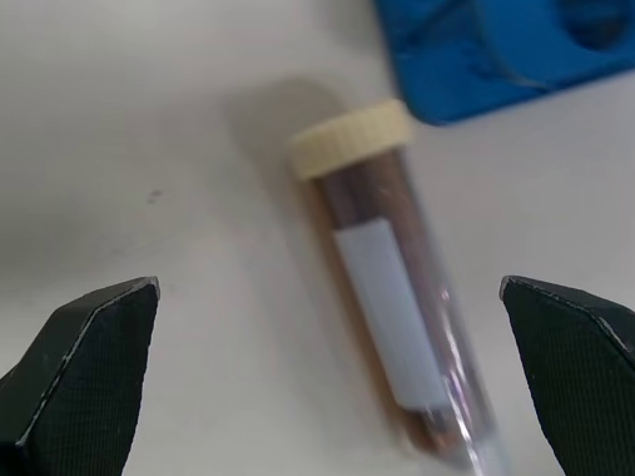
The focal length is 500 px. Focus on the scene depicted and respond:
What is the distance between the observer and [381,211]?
137 millimetres

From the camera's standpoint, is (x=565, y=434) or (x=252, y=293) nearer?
(x=565, y=434)

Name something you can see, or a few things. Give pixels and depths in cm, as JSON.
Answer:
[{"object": "loose tube", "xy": [392, 313], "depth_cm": 14.1}]

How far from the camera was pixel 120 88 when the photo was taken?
13.8cm

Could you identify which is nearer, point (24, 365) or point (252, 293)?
point (24, 365)

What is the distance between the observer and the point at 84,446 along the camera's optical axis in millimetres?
65

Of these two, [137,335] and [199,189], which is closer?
[137,335]

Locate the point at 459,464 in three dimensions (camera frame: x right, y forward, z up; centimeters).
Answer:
(4.3, 15.1, -6.9)

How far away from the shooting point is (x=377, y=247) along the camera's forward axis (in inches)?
5.42

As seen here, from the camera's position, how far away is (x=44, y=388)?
0.06 metres

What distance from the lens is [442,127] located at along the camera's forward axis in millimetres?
171

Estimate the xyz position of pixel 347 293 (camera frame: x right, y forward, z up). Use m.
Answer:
(0.010, 0.163, -0.018)

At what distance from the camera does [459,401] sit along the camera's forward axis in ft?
0.48

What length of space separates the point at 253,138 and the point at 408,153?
5.2 cm

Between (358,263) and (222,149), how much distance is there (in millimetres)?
53

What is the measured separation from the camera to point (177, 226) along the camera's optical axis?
0.471 ft

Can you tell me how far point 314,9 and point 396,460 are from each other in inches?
5.90

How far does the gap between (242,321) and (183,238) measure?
0.03 metres
